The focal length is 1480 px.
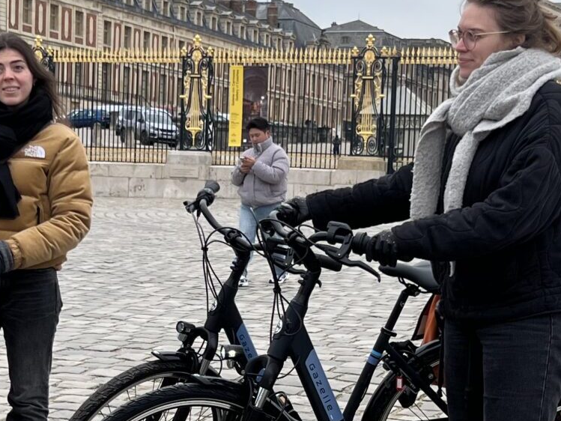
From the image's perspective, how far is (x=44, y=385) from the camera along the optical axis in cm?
510

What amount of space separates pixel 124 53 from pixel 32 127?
28113mm

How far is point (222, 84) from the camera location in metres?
32.4

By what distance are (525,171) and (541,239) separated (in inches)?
8.8

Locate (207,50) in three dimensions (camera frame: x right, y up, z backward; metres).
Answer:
(-1.54, 3.37, -31.45)

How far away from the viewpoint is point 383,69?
1158 inches

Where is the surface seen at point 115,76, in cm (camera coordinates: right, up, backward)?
(-372, 300, -3342)

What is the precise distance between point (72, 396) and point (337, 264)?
3.97m

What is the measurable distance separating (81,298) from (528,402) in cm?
871

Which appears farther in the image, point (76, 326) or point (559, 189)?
point (76, 326)

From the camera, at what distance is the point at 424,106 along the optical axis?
3050 centimetres

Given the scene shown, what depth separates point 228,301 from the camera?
417 cm

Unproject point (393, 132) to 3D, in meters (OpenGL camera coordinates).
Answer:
(2.11, 1.44, -27.85)

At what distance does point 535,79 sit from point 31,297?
220 cm

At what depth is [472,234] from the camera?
338 centimetres

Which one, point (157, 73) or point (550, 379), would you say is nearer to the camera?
point (550, 379)

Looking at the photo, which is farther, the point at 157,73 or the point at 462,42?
the point at 157,73

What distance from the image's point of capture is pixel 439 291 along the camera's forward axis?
402 cm

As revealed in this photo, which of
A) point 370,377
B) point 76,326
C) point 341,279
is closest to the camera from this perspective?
point 370,377

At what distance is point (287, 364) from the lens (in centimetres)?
398

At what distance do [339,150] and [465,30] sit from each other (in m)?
27.5

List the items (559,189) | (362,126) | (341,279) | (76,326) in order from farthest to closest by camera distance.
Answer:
(362,126), (341,279), (76,326), (559,189)

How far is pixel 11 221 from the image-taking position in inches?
196
